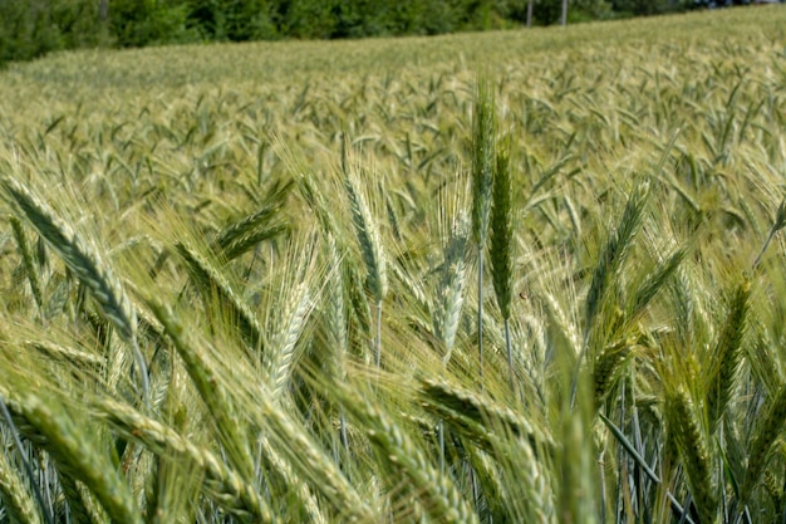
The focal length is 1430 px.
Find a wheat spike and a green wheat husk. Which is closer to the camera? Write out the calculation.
Wheat spike: at (201, 456), depth ≈ 59.9 cm
Green wheat husk: at (482, 194), depth ≈ 80.5 cm
Depths: 59.9 < 80.5
Closer to the camera: wheat spike
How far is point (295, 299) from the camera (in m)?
0.759
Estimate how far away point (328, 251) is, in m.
0.846
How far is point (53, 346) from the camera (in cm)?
79.5
